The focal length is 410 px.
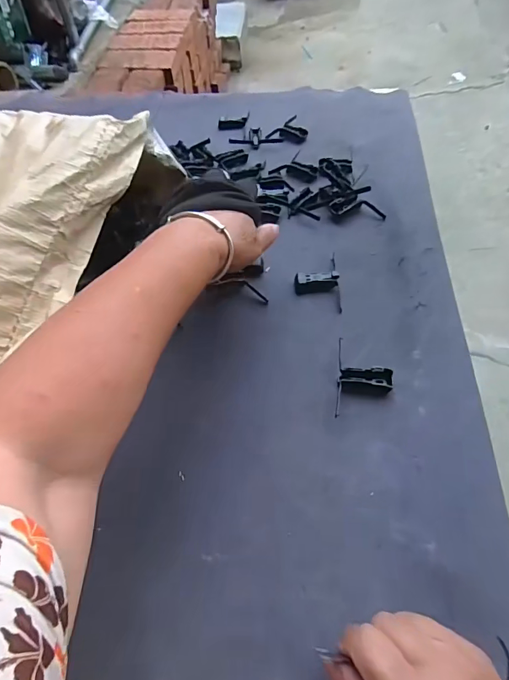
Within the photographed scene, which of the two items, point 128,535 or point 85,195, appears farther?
point 85,195

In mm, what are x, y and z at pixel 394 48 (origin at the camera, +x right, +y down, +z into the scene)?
(607, -1262, 1807)

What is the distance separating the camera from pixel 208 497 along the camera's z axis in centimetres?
32.9

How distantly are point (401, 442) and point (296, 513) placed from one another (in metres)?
0.107

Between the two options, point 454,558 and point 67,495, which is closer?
point 67,495

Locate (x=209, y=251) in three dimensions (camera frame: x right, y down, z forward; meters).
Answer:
(-0.035, -0.067, 0.313)

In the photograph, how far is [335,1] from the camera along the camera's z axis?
6.951 feet

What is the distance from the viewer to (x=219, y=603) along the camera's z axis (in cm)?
28.6

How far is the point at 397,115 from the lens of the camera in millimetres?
647

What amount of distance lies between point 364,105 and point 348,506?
2.064 ft

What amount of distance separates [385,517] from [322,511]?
0.048 meters

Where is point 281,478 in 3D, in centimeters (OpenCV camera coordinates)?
(2.2, 11.7, 33.8)

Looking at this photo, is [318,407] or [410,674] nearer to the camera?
[410,674]

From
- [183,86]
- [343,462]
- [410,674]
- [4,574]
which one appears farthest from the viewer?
[183,86]

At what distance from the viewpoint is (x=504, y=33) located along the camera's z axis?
1.809 m

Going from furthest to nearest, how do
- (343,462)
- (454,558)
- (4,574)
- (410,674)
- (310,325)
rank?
(310,325) → (343,462) → (454,558) → (410,674) → (4,574)

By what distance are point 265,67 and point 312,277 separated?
5.684ft

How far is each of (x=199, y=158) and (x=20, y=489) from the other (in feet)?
1.831

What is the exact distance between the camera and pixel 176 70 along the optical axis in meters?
1.207

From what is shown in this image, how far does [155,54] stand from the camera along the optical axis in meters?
1.187

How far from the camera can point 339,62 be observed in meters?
1.769

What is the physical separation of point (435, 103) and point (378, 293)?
1.435 metres

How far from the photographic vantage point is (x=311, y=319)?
0.434 meters
